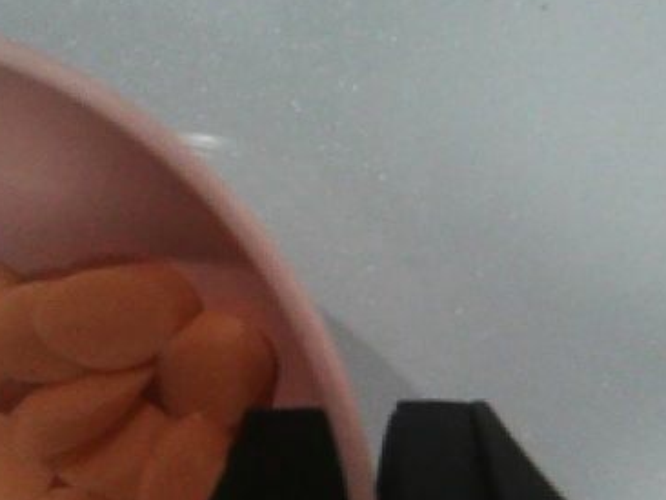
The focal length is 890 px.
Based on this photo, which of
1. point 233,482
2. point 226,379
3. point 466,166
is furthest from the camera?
point 466,166

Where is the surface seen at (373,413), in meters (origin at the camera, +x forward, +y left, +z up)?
(0.160, -0.007, -0.029)

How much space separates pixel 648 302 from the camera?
0.15m

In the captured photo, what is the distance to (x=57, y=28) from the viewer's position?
0.564 feet

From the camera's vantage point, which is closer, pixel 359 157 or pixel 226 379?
pixel 226 379

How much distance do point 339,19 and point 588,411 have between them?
82 mm

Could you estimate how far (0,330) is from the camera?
0.15 metres

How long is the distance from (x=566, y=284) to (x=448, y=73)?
0.140 ft

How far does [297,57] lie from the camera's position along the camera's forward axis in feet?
0.54

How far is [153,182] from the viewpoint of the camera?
0.445 ft

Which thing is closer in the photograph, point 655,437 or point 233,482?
point 233,482

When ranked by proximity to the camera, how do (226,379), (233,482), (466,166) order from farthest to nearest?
(466,166) → (226,379) → (233,482)

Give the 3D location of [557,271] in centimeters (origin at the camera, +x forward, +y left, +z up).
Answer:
(15.5, -3.9, -0.4)

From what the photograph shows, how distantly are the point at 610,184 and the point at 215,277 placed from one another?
0.228 feet

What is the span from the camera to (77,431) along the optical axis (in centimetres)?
14.6

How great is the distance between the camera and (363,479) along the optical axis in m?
0.10

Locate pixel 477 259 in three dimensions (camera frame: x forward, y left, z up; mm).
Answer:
(158, -26, -2)

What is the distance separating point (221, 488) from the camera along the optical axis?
9.5 centimetres

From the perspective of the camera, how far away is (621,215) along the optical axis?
15.4 centimetres

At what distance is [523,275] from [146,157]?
0.223 ft

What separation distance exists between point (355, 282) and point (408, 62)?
0.134 ft

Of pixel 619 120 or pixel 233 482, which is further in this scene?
pixel 619 120

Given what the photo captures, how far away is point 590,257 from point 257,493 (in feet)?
0.27
